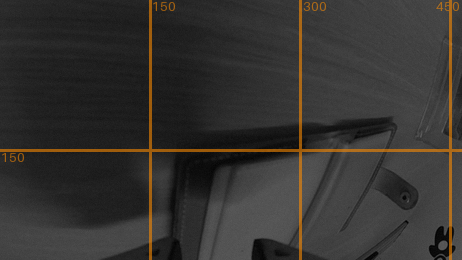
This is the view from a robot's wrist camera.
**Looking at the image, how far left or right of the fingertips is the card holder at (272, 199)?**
Right by 25 mm.

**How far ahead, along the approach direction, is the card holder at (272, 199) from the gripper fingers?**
~25 mm.

